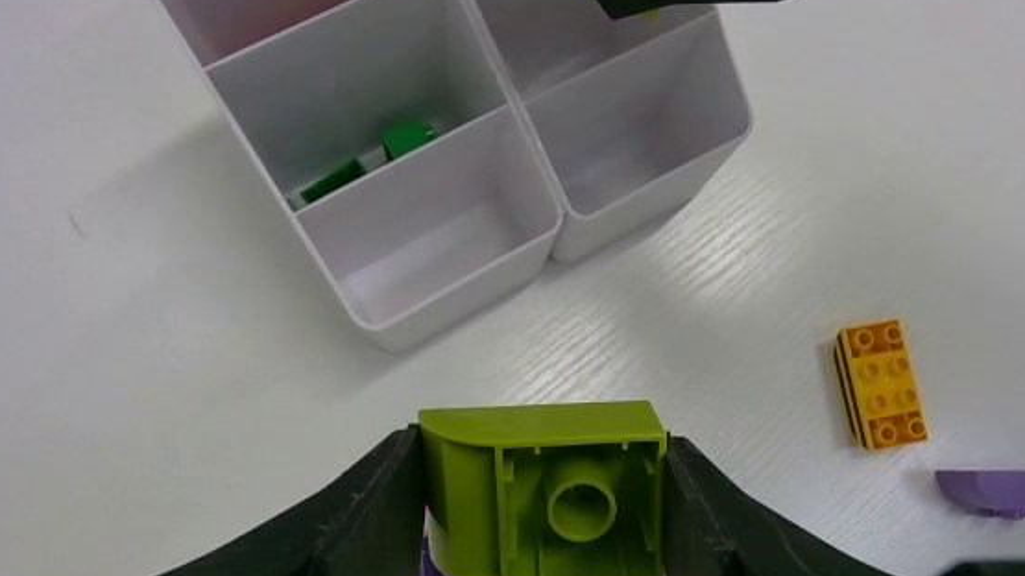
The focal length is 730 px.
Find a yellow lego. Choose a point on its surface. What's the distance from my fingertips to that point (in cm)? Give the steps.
Where the fingertips would meet: pixel (544, 449), depth ≈ 14.9 cm
Yellow lego: pixel (876, 375), depth ≈ 35.7 cm
Forward = object depth - fingertip depth = 35.7 - 14.9 = 20.8 cm
Right of the fingertips ≈ 15.5 cm
Down from the fingertips ≈ -1.0 cm
Distance = √(forward² + right² + down²) = √(20.8² + 15.5² + (-1.0)²) = 26.0 cm
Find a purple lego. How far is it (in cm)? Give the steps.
Location: (996, 495)
Opposite edges: (1014, 471), (1014, 519)
Apparent span = 519 - 471 = 48 px
Physical span ≈ 2.3 cm
Depth = focal length × physical span / apparent span = 730 × 2.3 / 48 = 35.0 cm
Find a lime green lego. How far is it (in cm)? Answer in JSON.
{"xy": [543, 492], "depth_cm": 13.8}
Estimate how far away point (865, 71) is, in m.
0.407
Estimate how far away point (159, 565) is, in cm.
32.2
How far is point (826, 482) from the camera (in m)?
0.367
